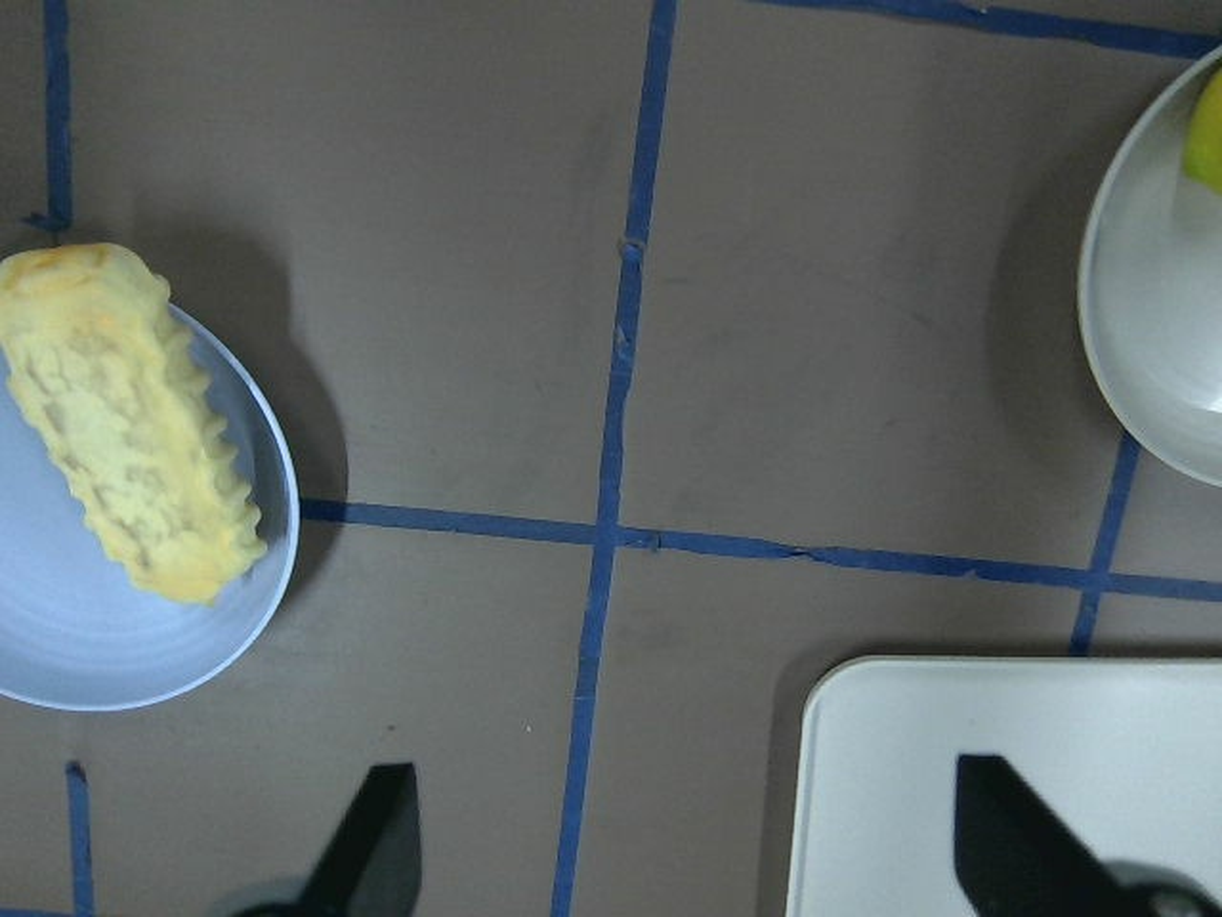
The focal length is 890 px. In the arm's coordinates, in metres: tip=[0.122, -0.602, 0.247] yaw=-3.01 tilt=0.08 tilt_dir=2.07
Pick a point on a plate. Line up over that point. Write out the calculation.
Plate: pixel (96, 652)
Spot straight below the gripper: (627, 485)
Error right in the image ≈ -0.250 m
Error up in the image ≈ -0.073 m
Image right, in the arm's axes = (cos(yaw), sin(yaw)) = (cos(-3.01), sin(-3.01)) = (-0.991, -0.131)
Image up, in the arm's axes = (-sin(yaw), cos(yaw)) = (0.131, -0.991)
Move = error right × image right + error up × image up = -0.250 × (-0.991, -0.131) + (-0.073) × (0.131, -0.991) = (0.238, 0.105) m
Goal = tip + move = (0.122, -0.602) + (0.238, 0.105) = (0.360, -0.497) m
Length of the move = √(0.238² + 0.105²) = 0.260 m
Already lined up (within 0.02 m)? 0.260 ≥ 0.02, so no
